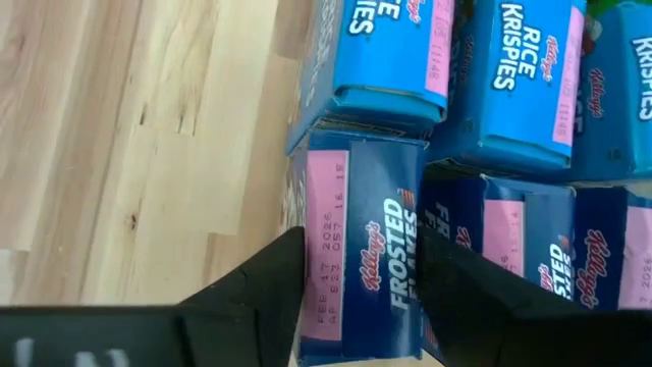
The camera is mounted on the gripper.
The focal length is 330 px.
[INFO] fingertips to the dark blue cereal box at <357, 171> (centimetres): 2.5
